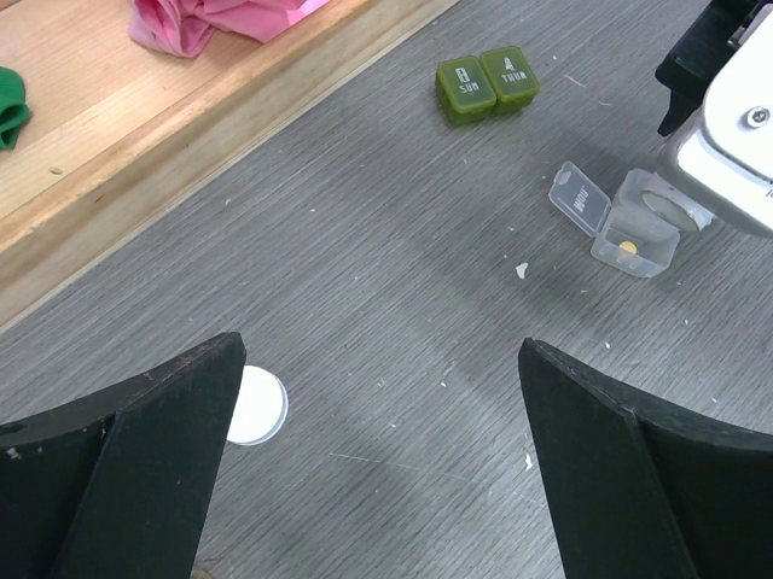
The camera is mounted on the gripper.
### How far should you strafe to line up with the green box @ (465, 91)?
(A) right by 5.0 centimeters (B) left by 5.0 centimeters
(A)

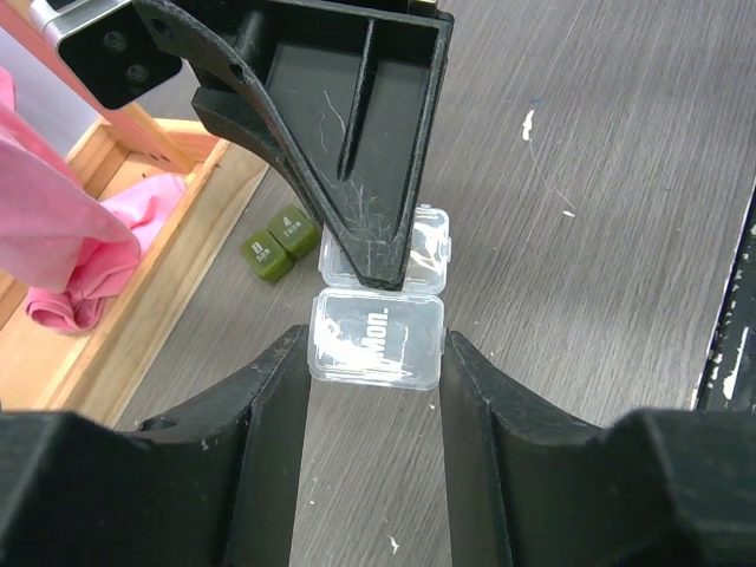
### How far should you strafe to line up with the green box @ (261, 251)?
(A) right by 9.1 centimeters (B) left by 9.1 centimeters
(B)

